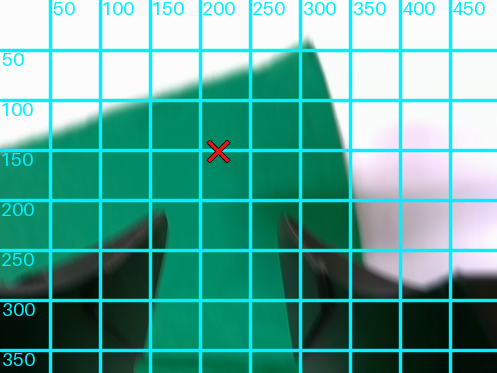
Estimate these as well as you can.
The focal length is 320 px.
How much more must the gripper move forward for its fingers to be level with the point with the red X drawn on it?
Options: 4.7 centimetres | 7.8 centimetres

7.8 centimetres

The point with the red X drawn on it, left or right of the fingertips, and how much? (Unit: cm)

0.5 centimetres to the left.

